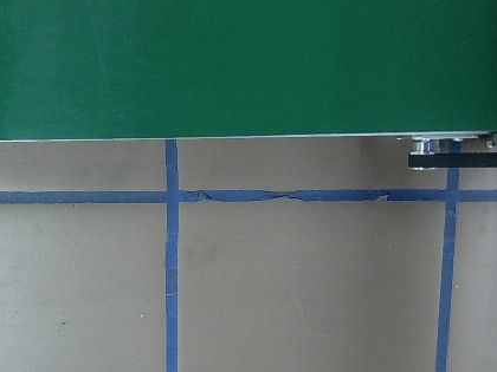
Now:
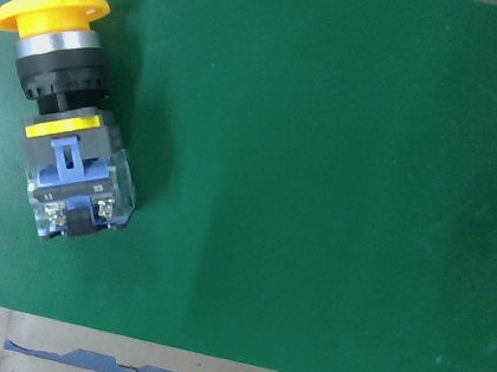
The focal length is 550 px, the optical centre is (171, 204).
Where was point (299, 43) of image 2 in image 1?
out of view
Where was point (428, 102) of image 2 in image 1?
out of view
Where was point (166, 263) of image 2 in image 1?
out of view
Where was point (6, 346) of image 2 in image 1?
out of view
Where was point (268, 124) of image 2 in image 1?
out of view
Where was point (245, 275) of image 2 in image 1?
out of view
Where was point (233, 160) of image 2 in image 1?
out of view
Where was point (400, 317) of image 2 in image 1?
[53, 94]
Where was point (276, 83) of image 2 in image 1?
out of view
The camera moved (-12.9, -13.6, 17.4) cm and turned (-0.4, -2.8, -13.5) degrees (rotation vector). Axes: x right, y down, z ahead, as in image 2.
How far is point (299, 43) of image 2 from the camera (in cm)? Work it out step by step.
Match in image 1: out of view, so can't triangulate
Depth ≈ 19.9 cm
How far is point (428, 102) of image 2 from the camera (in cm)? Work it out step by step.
Match in image 1: out of view, so can't triangulate
Depth ≈ 19.9 cm
